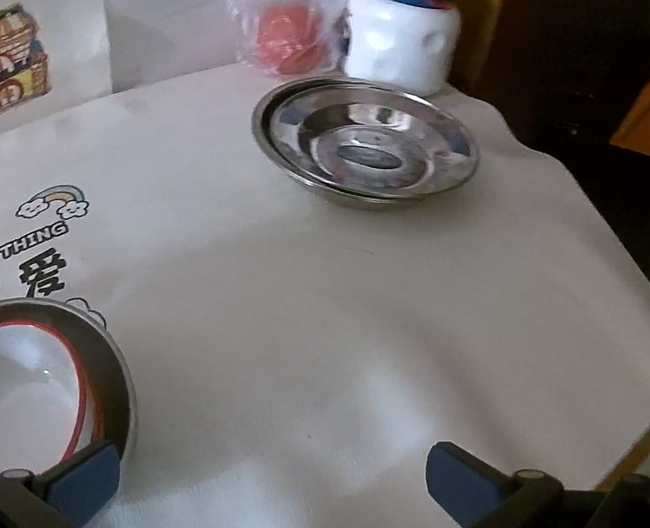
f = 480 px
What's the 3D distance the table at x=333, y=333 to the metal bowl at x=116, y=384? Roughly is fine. About 13 centimetres.
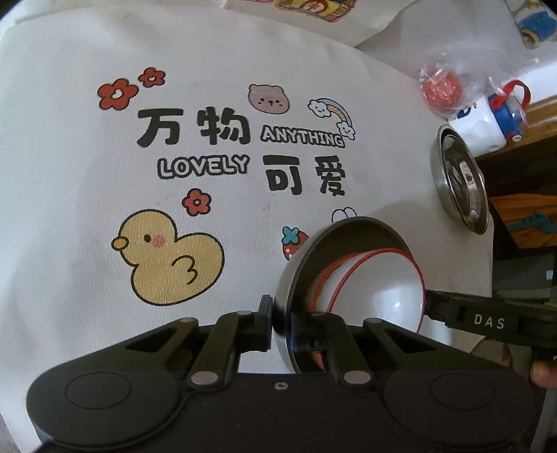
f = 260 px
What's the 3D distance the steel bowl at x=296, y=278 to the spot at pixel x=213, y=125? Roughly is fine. About 12 centimetres.
